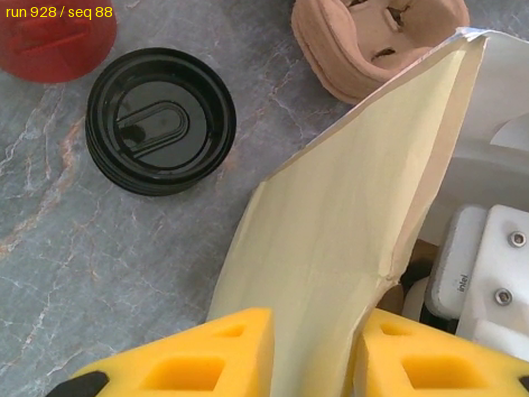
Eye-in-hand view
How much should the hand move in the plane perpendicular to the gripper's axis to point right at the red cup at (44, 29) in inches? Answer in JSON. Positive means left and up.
{"left_in": 5.8, "up_in": 1.3}
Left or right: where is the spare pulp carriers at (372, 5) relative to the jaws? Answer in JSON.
{"result": "right"}
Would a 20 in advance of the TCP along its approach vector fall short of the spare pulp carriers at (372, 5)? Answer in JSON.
{"result": false}
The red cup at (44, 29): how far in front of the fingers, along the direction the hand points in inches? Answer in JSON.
{"result_in": 7.0}
